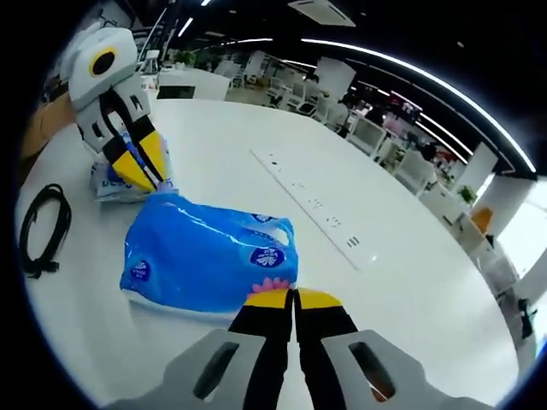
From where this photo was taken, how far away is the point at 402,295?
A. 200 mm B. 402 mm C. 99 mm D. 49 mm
A

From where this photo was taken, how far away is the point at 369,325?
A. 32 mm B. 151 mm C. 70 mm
B

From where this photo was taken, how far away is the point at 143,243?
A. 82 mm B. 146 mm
A

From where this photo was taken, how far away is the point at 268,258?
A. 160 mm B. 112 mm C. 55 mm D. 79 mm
B

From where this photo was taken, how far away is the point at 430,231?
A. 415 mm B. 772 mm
A

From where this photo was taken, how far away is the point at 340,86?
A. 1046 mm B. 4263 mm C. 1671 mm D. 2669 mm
B

